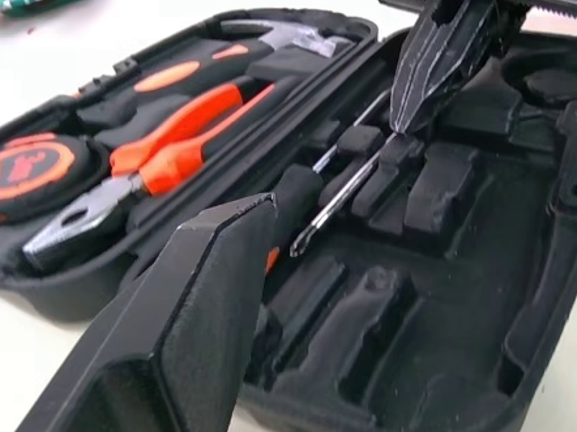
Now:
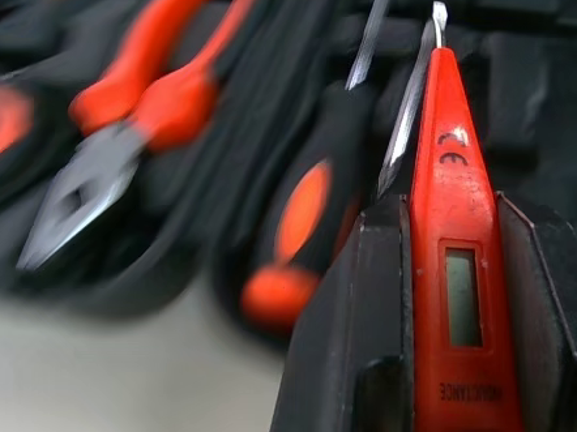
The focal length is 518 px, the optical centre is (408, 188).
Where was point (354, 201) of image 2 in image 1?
[270, 250]
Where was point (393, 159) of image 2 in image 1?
[314, 226]
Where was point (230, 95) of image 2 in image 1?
[212, 164]
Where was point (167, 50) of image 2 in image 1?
[190, 132]
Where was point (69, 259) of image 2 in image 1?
[51, 256]
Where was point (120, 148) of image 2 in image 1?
[121, 187]
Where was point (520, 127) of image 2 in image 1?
[429, 213]
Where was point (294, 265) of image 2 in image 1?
hidden
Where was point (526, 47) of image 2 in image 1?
[462, 155]
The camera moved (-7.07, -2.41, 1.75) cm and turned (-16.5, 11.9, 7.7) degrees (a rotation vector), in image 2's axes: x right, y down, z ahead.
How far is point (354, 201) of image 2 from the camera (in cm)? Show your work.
Match in image 1: (270, 250)
Lens distortion: small
Corrected for the turn = (270, 250) rotated by (16.5, -11.9, -7.7) degrees = (146, 126)
Parallax in x = 146 - 354 = -208 px
Pixels from centre = 146 - 408 = -262 px
Depth = (focal length * move right - pixels from centre * move ahead) / parallax = (518 * (-7.07) - (-262) * 1.75) / (-208) = (-3662.26 - (-458.5)) / (-208) = -3203.76 / (-208) = 15.4 cm
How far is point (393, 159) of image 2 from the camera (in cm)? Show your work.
Match in image 1: (314, 226)
Lens distortion: small
Corrected for the turn = (314, 226) rotated by (16.5, -11.9, -7.7) degrees = (190, 94)
Parallax in x = 190 - 393 = -203 px
Pixels from centre = 190 - 408 = -218 px
Depth = (focal length * move right - pixels from centre * move ahead) / parallax = (518 * (-7.07) - (-218) * 1.75) / (-203) = (-3662.26 - (-381.5)) / (-203) = -3280.76 / (-203) = 16.2 cm
